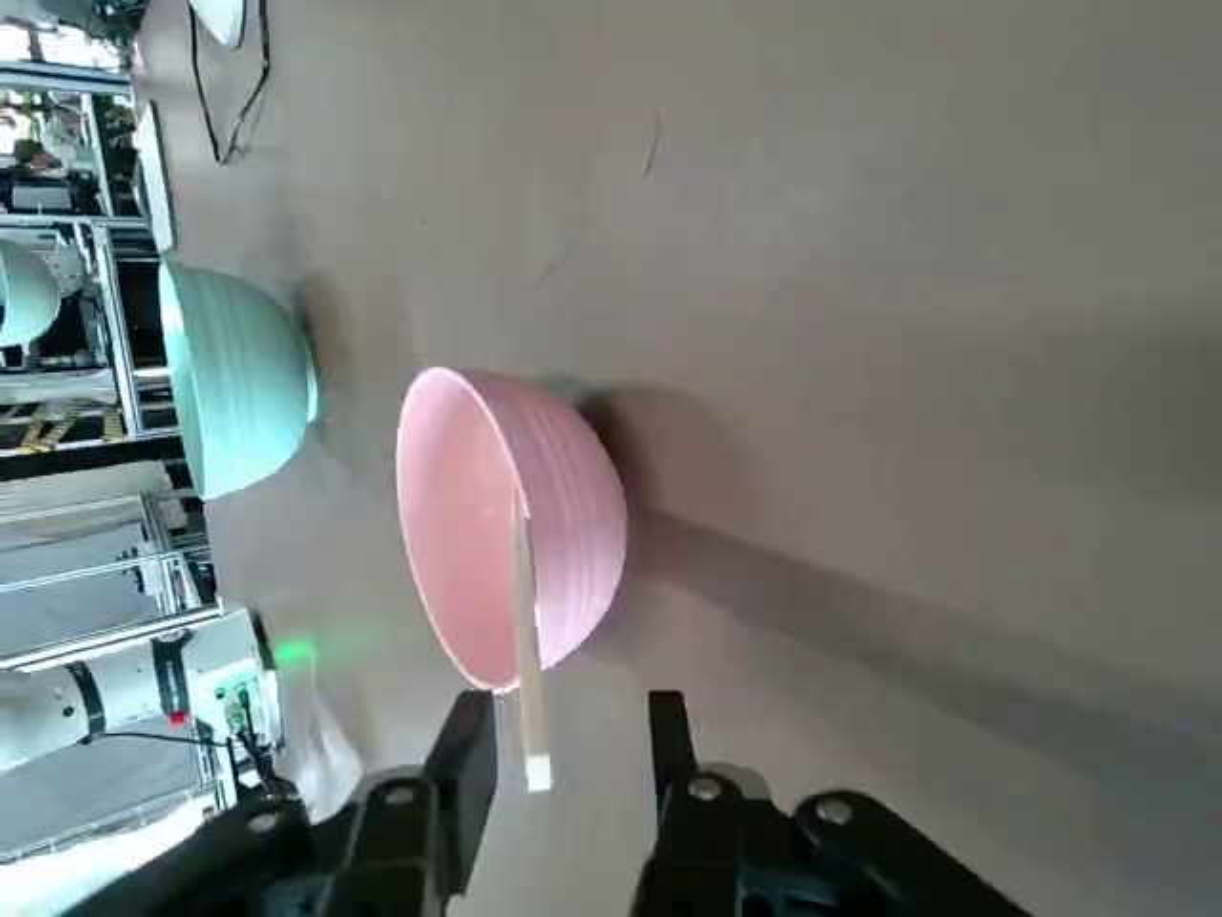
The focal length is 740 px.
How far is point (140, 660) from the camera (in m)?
1.088
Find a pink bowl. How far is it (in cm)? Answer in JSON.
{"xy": [541, 457], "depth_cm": 23.1}
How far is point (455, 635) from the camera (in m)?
0.299
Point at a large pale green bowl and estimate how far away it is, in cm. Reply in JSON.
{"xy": [243, 381], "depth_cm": 55.4}
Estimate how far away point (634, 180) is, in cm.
24.6
